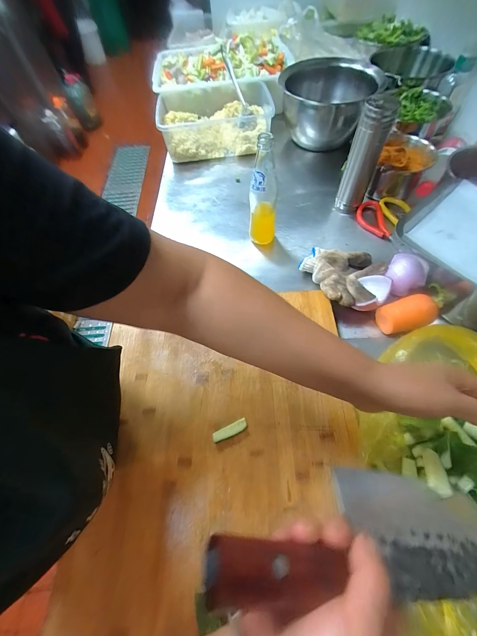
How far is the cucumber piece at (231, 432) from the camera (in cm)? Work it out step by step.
Opposite edges: (212, 440), (246, 422)
Real span: about 5.5 cm
Apparent span = sqrt((246 - 212)^2 + (440 - 422)^2) = 38 px
Focal length: about 260 px
Depth = focal length * real span / apparent span = 260 * 5.5 / 38 = 37.6 cm
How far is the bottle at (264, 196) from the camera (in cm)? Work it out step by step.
Opposite edges: (263, 132), (262, 246)
Real span: about 22.7 cm
Apparent span = sqrt((263 - 262)^2 + (246 - 132)^2) = 114 px
Depth = focal length * real span / apparent span = 260 * 22.7 / 114 = 51.8 cm
